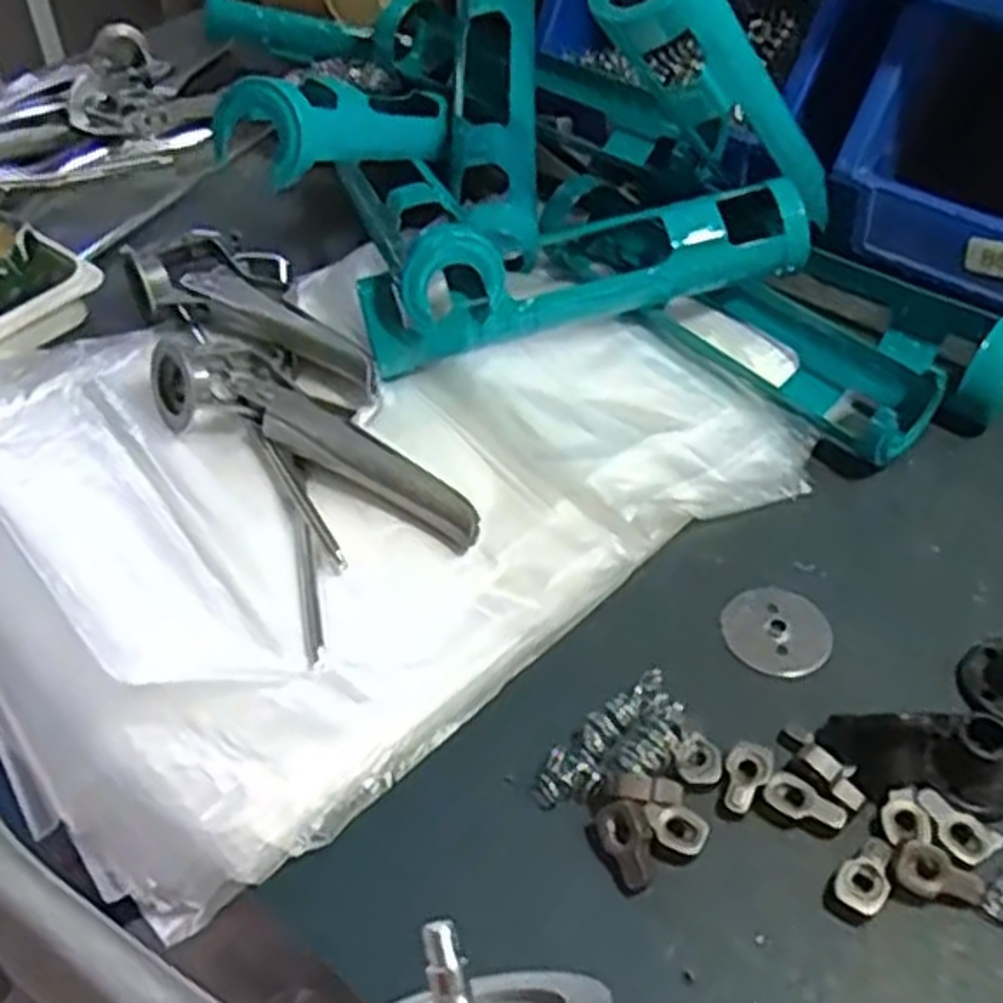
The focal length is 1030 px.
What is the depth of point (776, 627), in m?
0.452
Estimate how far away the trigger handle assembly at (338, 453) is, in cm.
49.9
